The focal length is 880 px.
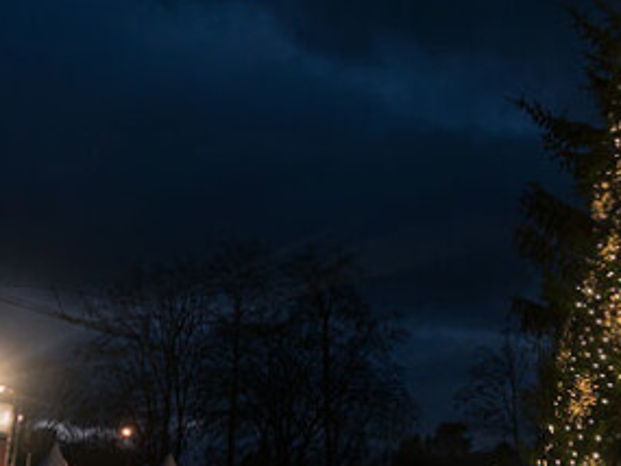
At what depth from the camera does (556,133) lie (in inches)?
536

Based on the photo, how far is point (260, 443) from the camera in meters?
38.1

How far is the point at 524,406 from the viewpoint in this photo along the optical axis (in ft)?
33.0

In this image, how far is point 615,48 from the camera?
40.6 ft

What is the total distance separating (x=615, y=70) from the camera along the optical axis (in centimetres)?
1158

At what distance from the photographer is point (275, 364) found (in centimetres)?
3763

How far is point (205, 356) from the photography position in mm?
35375

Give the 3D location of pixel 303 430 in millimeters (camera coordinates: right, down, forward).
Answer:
(-217, 8535, 38356)

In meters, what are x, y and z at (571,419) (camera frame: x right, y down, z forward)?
(2.73, 1.94, 9.02)

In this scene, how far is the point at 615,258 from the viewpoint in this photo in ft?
29.9

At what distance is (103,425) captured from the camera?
118 feet
